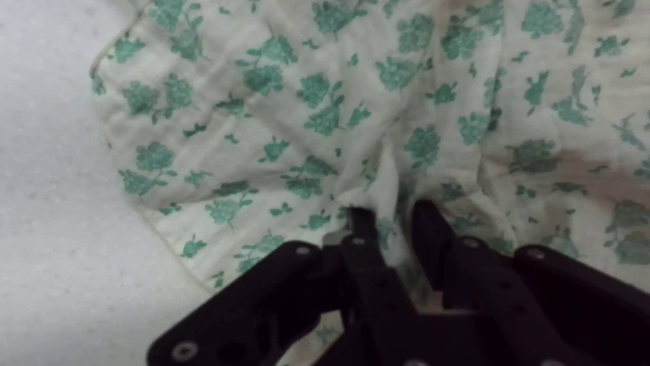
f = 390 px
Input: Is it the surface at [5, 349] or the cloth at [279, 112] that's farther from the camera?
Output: the surface at [5, 349]
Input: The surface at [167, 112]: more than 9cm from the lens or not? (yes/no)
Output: yes
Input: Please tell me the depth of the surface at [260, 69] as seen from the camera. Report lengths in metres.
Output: about 0.149m
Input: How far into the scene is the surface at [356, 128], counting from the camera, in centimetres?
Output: about 15.0cm
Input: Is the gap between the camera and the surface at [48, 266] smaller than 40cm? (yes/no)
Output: yes
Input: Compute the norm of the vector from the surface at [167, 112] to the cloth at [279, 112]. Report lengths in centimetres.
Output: about 4.6cm
